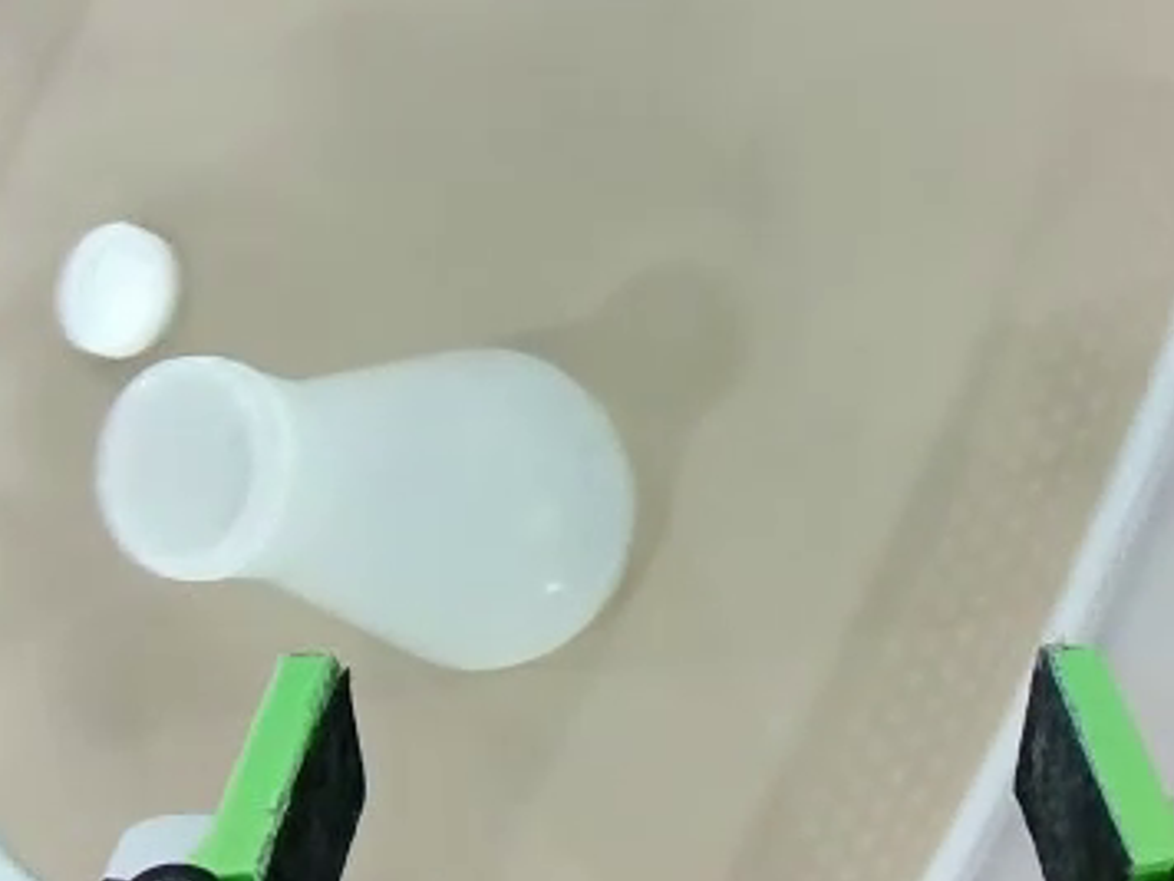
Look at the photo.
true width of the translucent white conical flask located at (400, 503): 2.6 in.
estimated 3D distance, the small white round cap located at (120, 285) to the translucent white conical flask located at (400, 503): 9.6 in.
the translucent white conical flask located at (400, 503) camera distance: 10.7 in.
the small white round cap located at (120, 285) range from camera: 17.6 in.
